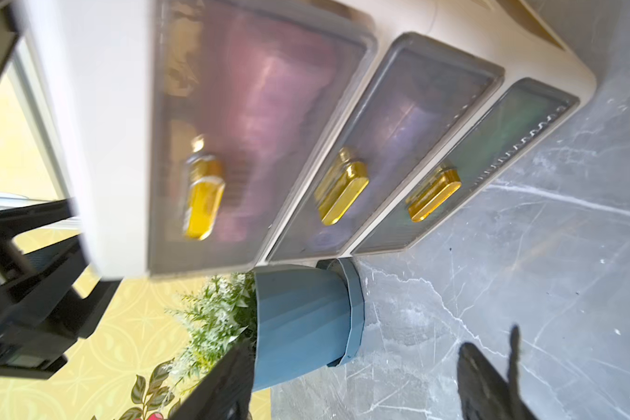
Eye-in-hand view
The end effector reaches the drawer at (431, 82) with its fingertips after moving 1 in to the right, 2 in up and 3 in forward.
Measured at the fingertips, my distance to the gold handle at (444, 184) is 5 in.
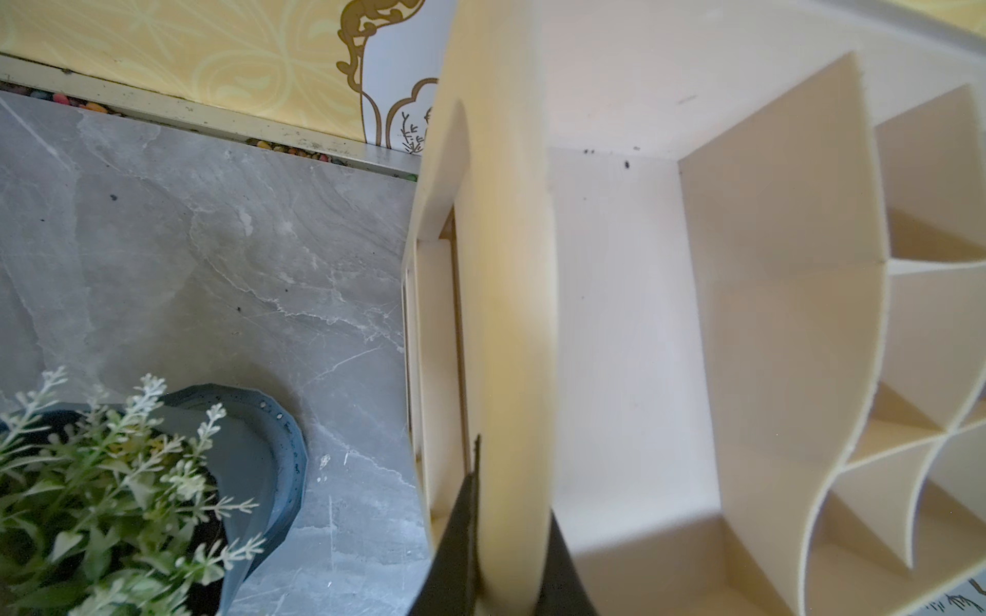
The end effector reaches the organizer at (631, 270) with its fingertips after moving 2 in to the right, 1 in up and 3 in forward.
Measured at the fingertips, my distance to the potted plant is 6 in.
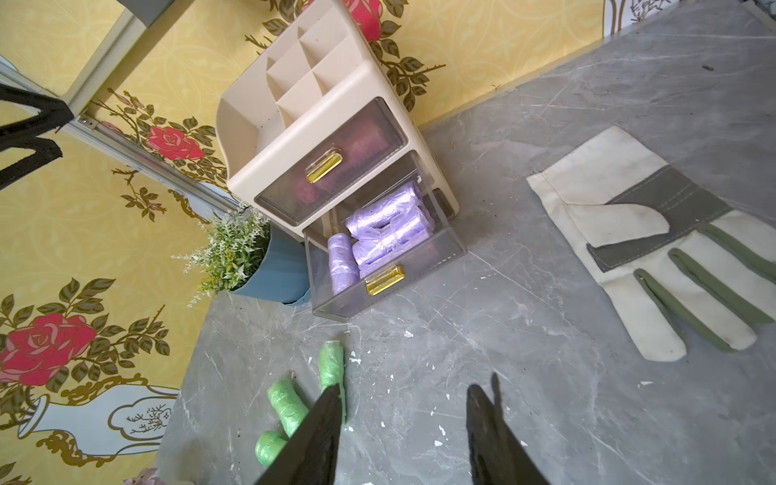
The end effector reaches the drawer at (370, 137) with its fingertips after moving 1 in to the left, 2 in up and 10 in forward.
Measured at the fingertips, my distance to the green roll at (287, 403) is 16 in.
